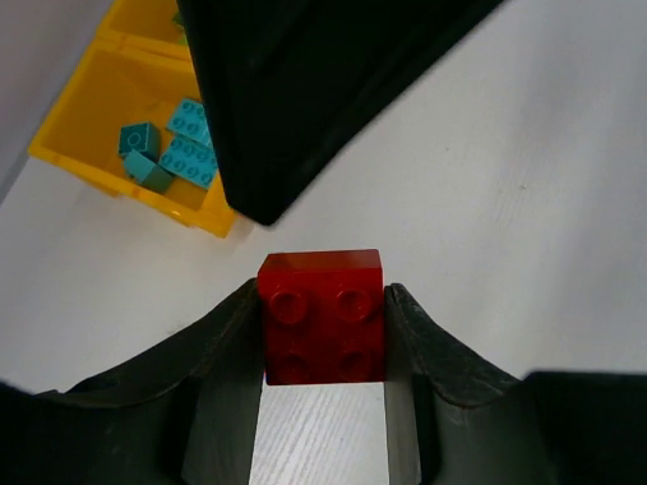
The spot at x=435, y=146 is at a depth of 41.0 cm.
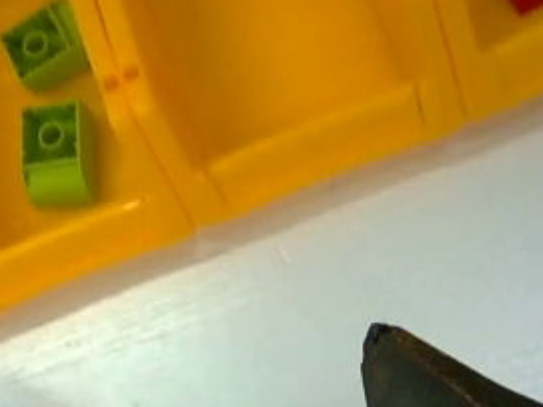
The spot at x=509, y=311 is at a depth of 34.2 cm.
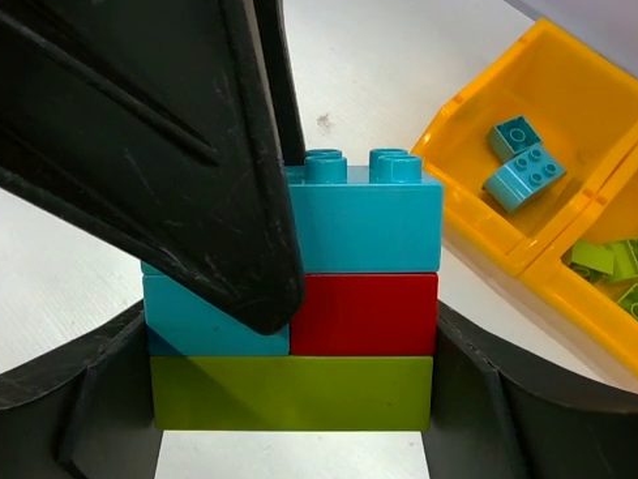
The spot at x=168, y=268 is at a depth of 9.5 cm.
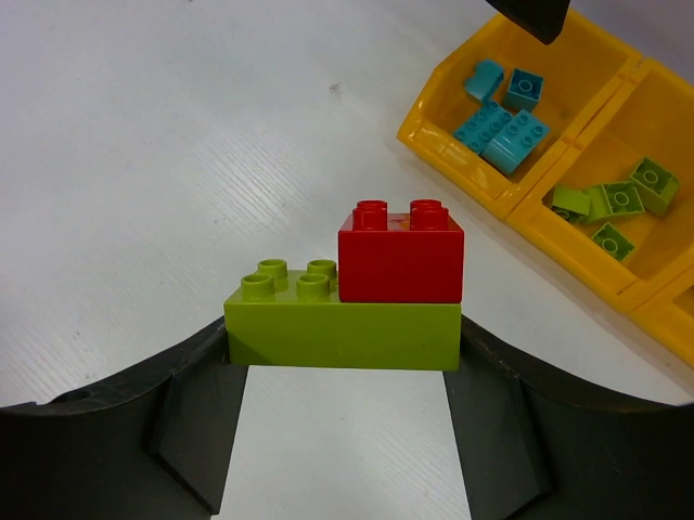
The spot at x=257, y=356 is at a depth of 11.9 cm.
